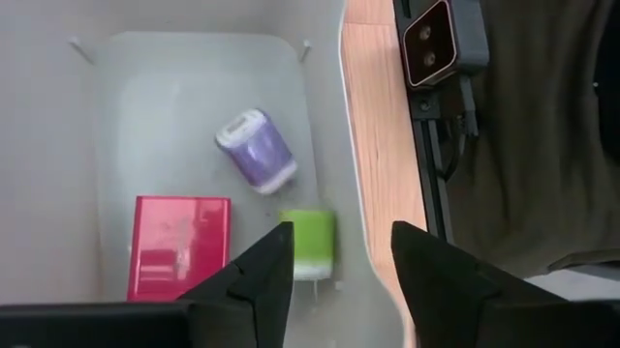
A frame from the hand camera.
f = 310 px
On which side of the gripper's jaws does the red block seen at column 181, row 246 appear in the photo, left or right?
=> left
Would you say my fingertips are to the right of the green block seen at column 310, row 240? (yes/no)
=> yes
